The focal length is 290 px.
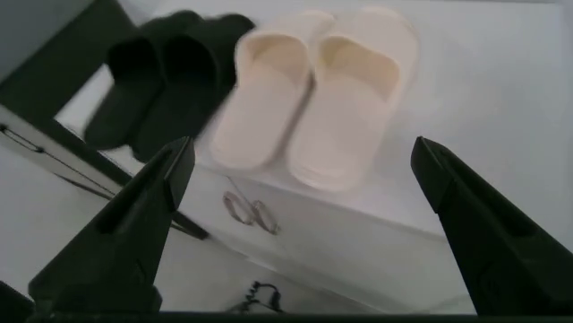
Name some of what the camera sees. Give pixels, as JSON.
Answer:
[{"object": "black slippers", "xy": [166, 76]}, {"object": "cream slippers", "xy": [322, 85]}]

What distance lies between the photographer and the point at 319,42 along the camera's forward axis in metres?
0.334

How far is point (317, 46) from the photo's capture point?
0.334 m
